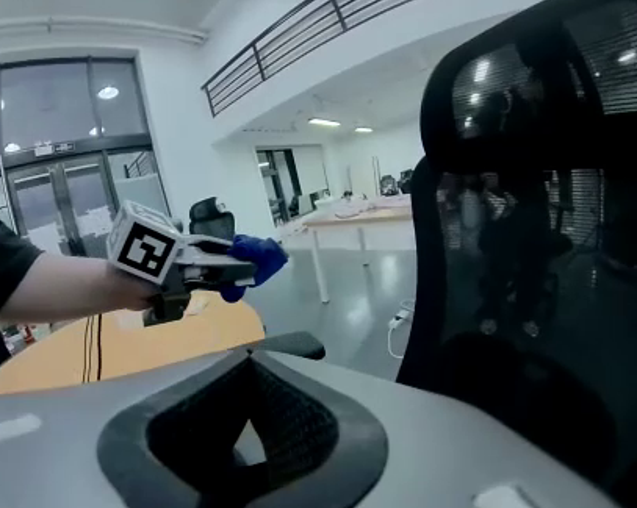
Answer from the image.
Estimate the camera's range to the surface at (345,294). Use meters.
2.319 m

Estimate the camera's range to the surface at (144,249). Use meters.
0.203 m

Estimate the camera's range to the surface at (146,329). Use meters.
0.620 m

